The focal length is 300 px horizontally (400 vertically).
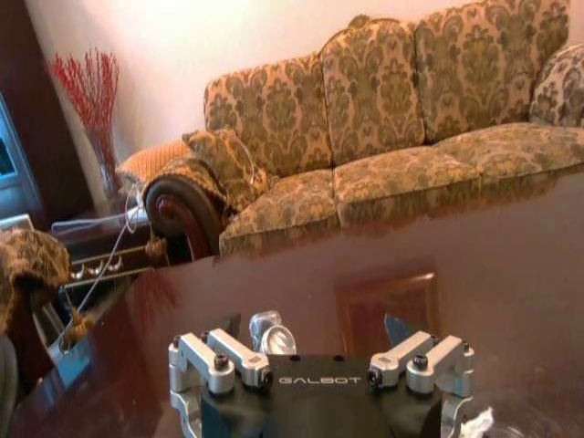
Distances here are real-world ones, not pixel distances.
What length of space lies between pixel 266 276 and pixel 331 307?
0.22m

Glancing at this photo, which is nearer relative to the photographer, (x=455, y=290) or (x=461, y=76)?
(x=455, y=290)

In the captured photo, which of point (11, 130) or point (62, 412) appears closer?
point (62, 412)

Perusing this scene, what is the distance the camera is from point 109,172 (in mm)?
2047

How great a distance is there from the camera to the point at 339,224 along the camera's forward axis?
120.8 centimetres

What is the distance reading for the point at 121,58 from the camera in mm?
2040

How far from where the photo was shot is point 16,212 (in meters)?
1.93

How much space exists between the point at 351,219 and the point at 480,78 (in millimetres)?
1002

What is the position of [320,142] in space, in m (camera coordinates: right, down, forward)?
(0.149, -0.354, 1.707)

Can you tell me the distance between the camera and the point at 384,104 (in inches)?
64.81

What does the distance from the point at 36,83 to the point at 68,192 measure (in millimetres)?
567

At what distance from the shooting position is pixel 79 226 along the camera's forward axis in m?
1.65

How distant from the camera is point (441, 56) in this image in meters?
1.58

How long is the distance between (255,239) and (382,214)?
0.52 m

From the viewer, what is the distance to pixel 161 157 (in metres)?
1.75

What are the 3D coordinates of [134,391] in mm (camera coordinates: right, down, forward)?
(-261, 203, 480)

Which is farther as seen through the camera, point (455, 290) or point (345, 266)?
point (345, 266)
